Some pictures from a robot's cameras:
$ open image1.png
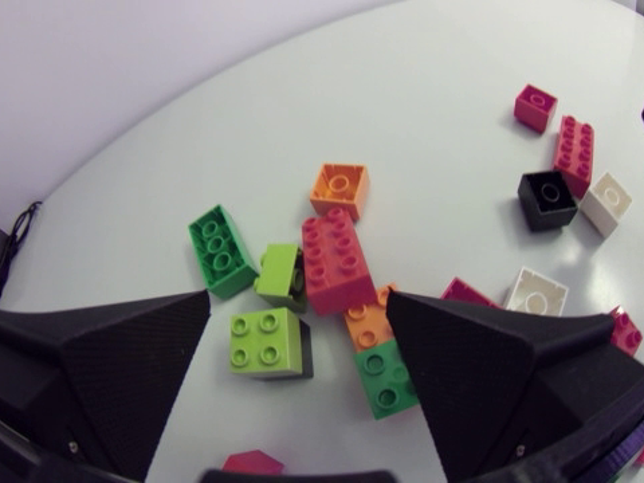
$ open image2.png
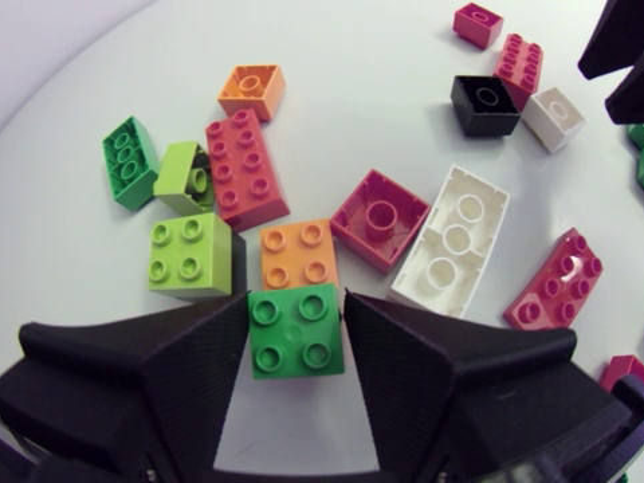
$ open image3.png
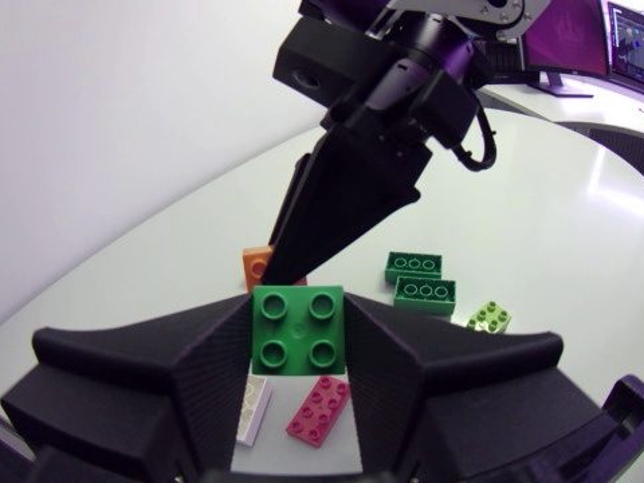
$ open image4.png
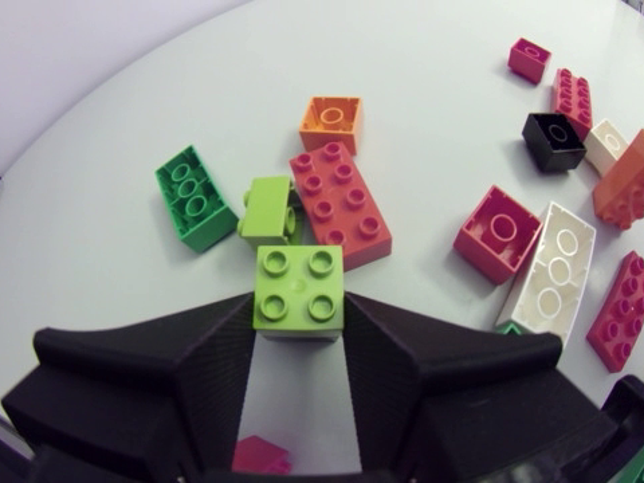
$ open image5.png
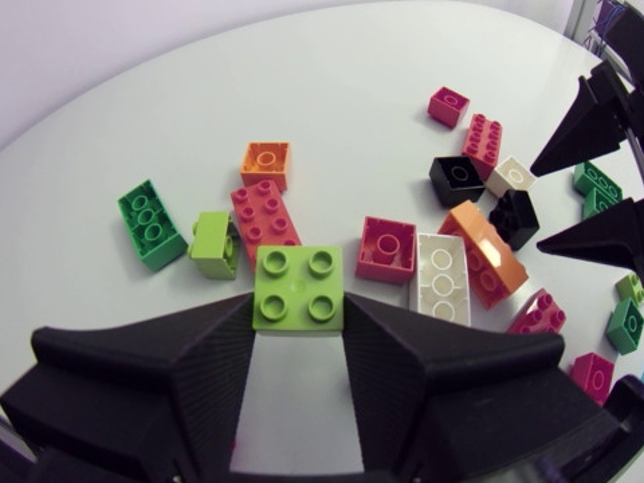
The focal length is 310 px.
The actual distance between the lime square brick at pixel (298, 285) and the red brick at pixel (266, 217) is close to 0.088 meters.
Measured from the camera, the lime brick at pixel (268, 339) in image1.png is 0.140 meters away.
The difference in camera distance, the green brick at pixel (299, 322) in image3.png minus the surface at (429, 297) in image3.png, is -0.184 meters.
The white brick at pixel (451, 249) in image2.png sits 0.119 meters from the camera.
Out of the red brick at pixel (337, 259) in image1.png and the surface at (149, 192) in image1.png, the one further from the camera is the surface at (149, 192) in image1.png.
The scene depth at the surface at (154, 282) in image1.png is 0.230 meters.
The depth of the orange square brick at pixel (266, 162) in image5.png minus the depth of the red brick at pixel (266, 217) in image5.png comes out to 0.029 meters.
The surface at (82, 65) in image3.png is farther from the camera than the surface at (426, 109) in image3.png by 0.274 meters.
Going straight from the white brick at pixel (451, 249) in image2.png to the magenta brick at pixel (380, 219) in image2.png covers 0.034 meters.
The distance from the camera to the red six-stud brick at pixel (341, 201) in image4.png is 0.142 meters.
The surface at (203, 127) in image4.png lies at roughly 0.216 meters from the camera.
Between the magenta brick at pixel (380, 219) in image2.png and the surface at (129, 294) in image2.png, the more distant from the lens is the surface at (129, 294) in image2.png.
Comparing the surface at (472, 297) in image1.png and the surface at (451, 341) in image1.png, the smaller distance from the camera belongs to the surface at (451, 341) in image1.png.
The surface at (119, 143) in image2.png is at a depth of 0.171 meters.
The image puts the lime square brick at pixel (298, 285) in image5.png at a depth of 0.107 meters.
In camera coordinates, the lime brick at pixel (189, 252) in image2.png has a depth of 0.115 meters.
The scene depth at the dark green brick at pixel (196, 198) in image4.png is 0.158 meters.
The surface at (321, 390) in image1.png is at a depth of 0.157 meters.
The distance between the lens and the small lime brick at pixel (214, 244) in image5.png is 0.163 meters.
